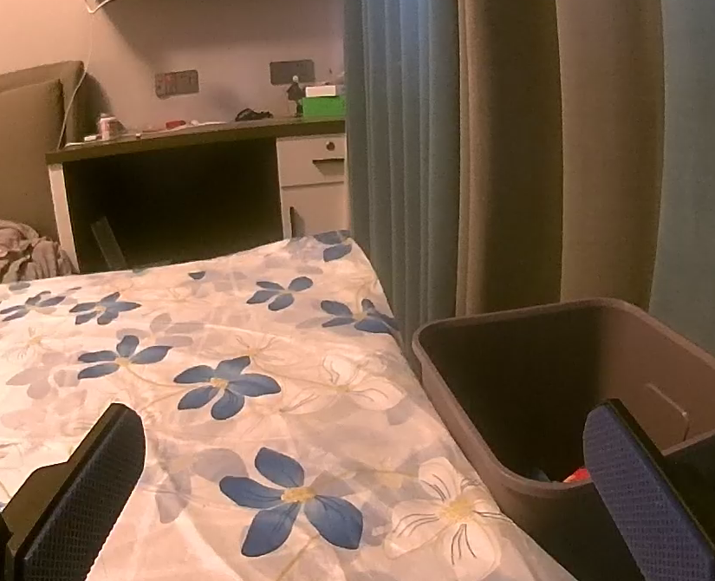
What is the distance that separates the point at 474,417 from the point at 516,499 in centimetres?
22.4

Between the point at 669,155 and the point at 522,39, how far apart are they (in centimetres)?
21.5

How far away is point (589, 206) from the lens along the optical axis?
1.678ft

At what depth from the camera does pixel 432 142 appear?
28.61 inches

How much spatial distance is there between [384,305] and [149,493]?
0.377 m

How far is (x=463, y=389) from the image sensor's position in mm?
492

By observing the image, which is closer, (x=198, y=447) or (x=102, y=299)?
(x=198, y=447)

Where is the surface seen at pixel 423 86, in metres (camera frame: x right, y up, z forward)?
(0.100, 0.309, 0.769)

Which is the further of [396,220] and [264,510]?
[396,220]

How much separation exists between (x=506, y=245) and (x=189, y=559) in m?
0.479

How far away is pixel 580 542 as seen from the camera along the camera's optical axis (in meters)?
0.286

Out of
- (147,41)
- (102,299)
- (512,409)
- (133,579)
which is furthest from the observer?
(147,41)

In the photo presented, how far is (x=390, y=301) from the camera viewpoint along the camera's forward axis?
1.152 m

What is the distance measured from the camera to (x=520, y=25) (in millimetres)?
514

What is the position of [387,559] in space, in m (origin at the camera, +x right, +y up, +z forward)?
(0.017, -0.155, 0.280)

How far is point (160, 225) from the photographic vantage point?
1794 mm

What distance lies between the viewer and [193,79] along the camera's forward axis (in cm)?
193.0

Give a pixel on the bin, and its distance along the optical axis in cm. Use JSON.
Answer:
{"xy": [582, 390], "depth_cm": 53.0}
